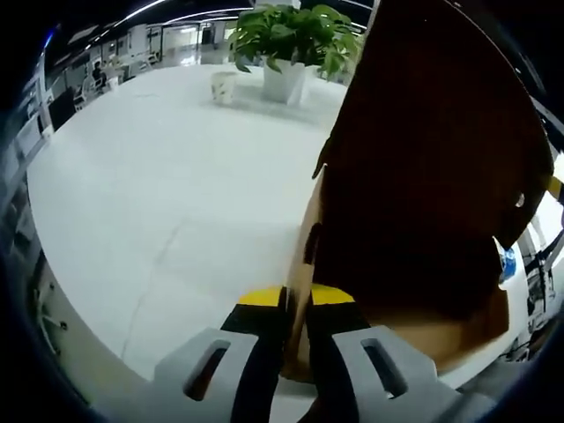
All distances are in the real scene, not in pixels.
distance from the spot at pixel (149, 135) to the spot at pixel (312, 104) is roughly 44.8cm
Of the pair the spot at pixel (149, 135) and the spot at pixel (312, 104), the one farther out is the spot at pixel (312, 104).
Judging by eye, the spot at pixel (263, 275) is 17.3cm from the camera.
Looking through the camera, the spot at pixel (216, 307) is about 14.3cm away.
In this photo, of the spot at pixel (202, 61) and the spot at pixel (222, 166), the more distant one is the spot at pixel (202, 61).
